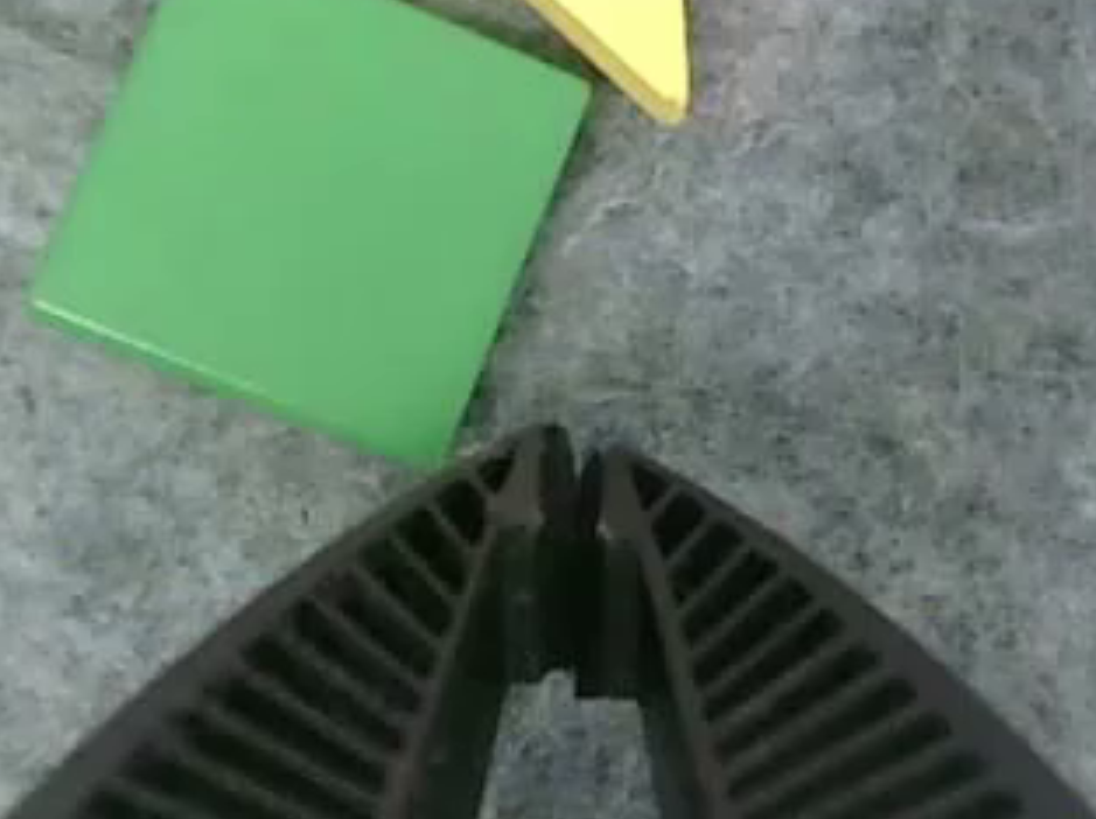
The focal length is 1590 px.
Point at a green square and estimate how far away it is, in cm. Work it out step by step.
Location: (309, 190)
Endpoints: (110, 111), (513, 283)
Size in the image = √((513 − 110)² + (283 − 111)²) = 438 px
True size ≈ 3.4 cm
Distance from the camera = focal length × true size / size in the image = 1590 × 3.4 / 438 = 12.3 cm
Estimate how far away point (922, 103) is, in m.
0.150
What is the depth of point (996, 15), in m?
0.153
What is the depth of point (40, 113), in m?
0.134
